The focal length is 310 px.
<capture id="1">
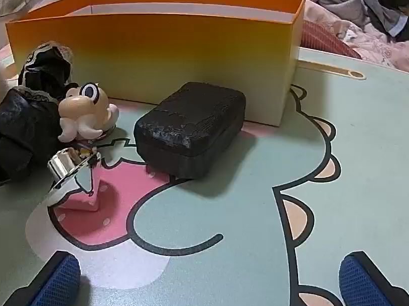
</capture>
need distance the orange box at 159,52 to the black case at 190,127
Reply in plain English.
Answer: ~6.5 cm
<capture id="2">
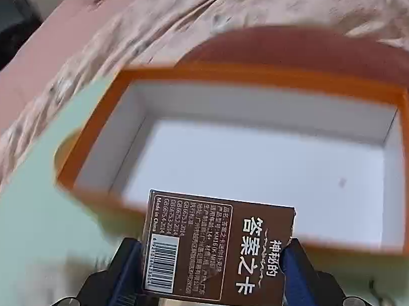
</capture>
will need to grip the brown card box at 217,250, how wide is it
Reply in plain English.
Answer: roughly 5.0 cm
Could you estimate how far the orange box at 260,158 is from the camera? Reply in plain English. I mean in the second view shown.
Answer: Its depth is about 26.2 cm.
